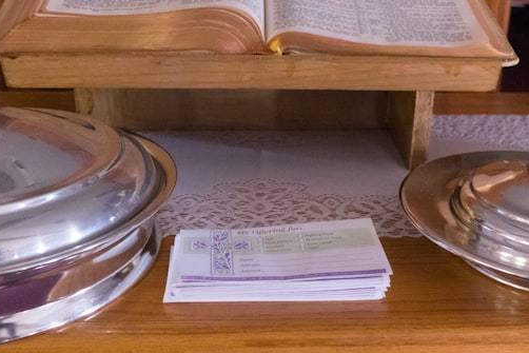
How far is the white offering card seen at 279,262 from me, looking through this camera? Roughly is fine. Answer in a sentence.
=> The white offering card seen at 279,262 appears at a camera distance of 75 cm.
What's the distance from my viewpoint to the wooden lectern base? Roughly is fine. Answer in a sentence.
=> From the viewpoint of this photo, the wooden lectern base is 101 cm away.
Is the point at 330,75 more distant from the camera than 100 cm? Yes or no?
=> No
